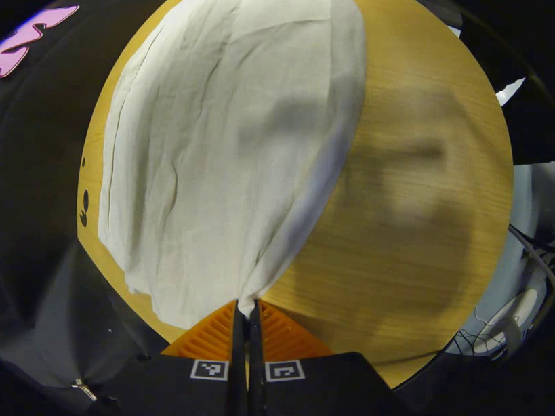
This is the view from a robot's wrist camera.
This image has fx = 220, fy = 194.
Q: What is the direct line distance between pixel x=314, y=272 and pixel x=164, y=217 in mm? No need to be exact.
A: Roughly 149mm in a straight line.
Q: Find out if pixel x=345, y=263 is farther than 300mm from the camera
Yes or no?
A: No.
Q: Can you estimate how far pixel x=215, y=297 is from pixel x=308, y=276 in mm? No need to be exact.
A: I get 81mm.
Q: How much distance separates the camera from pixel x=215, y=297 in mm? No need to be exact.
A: It's roughly 156mm from the lens.
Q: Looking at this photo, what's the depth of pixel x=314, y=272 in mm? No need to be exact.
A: It's 129mm away.
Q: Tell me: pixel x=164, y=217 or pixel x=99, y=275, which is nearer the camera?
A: I'd say pixel x=164, y=217.
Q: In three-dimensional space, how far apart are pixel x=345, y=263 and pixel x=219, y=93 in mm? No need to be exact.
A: 179mm or so.
